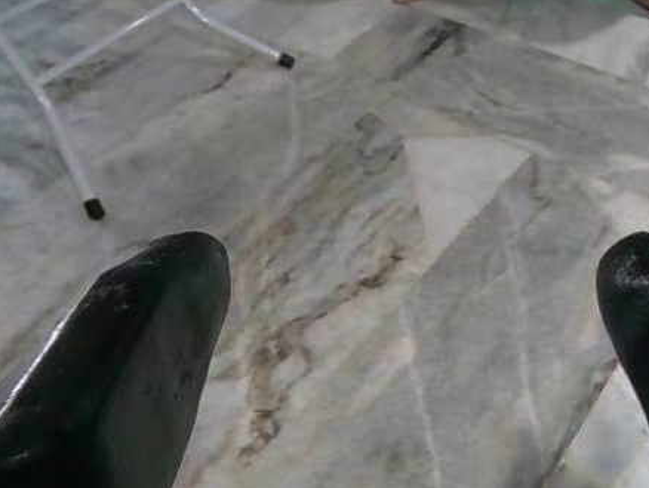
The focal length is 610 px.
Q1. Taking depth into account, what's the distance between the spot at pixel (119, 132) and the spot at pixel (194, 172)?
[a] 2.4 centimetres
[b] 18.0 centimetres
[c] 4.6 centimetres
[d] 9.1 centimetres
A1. [b] 18.0 centimetres

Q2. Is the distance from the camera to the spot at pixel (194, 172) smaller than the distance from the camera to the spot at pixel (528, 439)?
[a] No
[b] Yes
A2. [a] No

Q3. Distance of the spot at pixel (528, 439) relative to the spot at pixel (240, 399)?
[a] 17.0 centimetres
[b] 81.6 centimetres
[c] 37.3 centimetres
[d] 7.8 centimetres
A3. [c] 37.3 centimetres

